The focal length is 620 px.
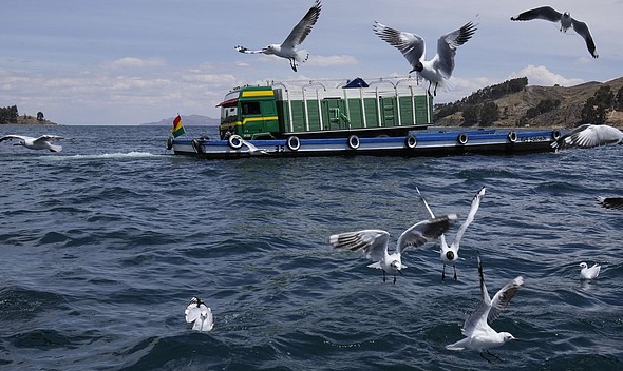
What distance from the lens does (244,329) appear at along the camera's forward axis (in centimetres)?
887

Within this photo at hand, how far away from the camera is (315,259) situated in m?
13.0

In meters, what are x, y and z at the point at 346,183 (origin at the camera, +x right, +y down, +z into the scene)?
(1.44, -0.07, 25.10)

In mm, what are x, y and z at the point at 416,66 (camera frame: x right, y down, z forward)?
(1981, -2240, 11559)

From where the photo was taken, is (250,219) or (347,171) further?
(347,171)

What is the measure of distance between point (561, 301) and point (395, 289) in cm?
274

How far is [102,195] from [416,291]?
15.6m

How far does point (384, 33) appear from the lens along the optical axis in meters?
12.1

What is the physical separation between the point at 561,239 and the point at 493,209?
4.54 meters

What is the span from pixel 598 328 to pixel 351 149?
2726 cm

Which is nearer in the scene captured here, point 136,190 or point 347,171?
point 136,190

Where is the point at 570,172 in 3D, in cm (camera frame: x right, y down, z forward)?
(1302, -66, 3037)

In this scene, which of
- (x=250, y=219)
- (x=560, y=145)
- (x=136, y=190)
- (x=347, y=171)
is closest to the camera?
(x=560, y=145)

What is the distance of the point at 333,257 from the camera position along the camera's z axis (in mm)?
13159

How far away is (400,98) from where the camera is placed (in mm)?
39265

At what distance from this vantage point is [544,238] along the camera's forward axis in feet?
48.7

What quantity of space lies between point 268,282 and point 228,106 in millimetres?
28595

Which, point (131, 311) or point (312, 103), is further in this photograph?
point (312, 103)

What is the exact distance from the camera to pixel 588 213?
1842cm

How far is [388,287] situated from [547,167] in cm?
2463

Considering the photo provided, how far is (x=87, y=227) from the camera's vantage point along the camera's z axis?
16.8m

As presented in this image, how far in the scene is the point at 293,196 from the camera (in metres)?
22.5

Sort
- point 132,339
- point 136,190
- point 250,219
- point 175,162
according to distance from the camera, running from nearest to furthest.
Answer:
point 132,339 < point 250,219 < point 136,190 < point 175,162
